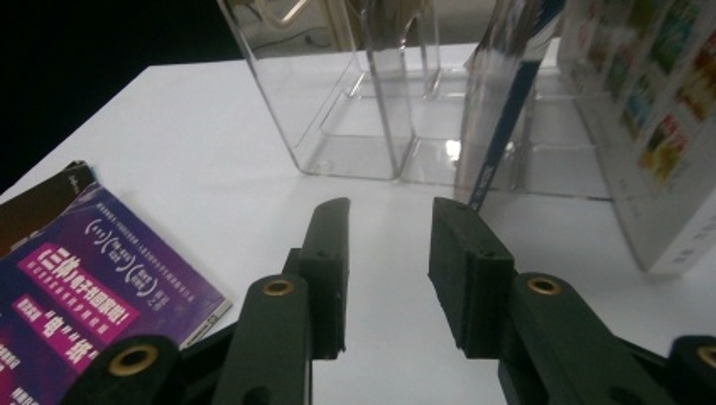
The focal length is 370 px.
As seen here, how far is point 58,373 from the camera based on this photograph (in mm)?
211

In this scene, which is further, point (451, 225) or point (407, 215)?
point (407, 215)

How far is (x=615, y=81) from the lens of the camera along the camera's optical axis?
0.686 ft

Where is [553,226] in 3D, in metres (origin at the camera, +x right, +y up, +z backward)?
(0.111, -0.013, -0.209)

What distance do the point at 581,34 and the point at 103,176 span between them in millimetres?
426

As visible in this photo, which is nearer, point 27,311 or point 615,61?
point 615,61

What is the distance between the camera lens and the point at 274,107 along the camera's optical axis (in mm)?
243

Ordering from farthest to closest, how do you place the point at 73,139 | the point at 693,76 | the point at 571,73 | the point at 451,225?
the point at 73,139
the point at 571,73
the point at 693,76
the point at 451,225

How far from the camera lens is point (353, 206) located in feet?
0.835

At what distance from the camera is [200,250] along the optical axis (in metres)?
0.259

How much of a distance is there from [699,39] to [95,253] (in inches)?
14.23

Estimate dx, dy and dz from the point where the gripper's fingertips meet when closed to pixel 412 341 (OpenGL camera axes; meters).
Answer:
(0.019, -0.063, -0.072)

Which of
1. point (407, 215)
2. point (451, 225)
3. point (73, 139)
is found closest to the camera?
point (451, 225)

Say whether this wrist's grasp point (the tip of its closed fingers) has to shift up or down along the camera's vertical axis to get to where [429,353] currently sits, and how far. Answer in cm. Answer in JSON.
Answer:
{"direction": "down", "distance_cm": 6.7}

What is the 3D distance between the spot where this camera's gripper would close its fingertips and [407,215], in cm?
12.9

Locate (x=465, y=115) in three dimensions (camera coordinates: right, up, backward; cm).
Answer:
(8.0, 6.6, -27.5)

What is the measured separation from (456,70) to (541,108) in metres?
0.093

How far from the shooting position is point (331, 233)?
0.085 m

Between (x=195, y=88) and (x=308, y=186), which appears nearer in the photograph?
(x=308, y=186)

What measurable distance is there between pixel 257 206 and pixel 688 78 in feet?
0.821

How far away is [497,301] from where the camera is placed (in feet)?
0.246

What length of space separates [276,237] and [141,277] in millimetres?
93

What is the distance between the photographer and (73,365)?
0.699ft

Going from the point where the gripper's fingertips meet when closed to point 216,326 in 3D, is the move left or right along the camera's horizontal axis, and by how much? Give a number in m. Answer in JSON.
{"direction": "left", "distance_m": 0.092}

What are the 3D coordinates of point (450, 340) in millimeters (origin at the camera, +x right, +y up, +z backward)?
(45, -67, -181)

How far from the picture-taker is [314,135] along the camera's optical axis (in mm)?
299

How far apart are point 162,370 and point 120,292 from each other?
0.752 ft
